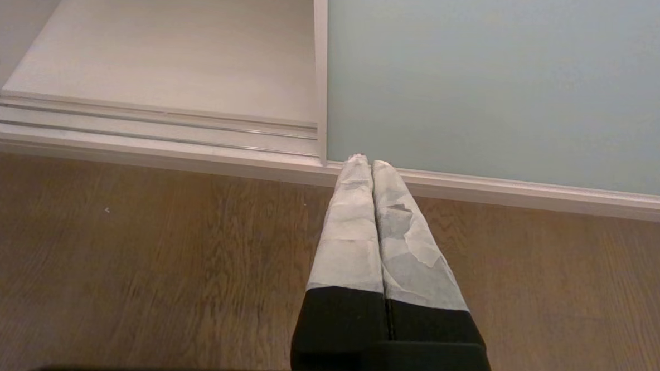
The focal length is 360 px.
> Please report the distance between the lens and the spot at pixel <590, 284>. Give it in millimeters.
roughly 719mm
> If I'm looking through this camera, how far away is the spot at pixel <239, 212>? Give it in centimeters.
roughly 76.0cm
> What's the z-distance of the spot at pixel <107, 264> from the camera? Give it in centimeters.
roughly 70.8cm
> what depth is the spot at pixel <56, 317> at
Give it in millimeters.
roughly 663mm
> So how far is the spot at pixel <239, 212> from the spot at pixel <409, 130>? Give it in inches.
roughly 15.4in
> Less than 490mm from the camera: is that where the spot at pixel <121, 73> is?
no
